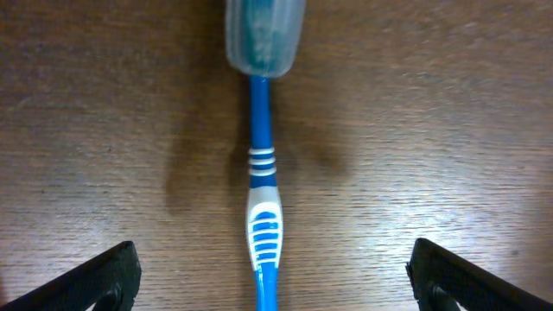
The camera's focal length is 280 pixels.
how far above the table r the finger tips 22 millimetres.
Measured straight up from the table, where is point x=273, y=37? 15 millimetres.
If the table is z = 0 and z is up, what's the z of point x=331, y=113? 0 millimetres.
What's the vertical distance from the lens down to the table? 99 millimetres.
